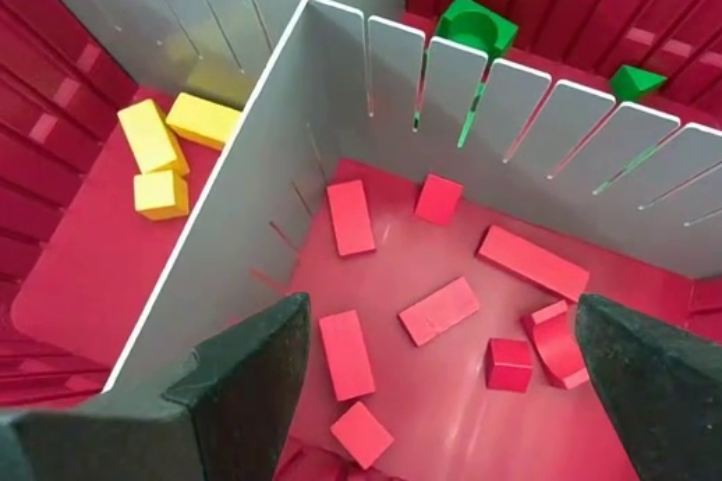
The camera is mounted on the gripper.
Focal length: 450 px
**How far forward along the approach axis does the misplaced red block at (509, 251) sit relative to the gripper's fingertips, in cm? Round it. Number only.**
25

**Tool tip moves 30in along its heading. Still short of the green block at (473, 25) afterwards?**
no

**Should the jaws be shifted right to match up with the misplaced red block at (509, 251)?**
yes

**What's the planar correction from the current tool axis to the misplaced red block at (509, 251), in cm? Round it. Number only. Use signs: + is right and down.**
[8, 9]

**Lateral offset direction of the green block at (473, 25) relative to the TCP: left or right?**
right

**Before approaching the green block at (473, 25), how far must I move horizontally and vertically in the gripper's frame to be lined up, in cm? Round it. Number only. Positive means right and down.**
[5, -9]

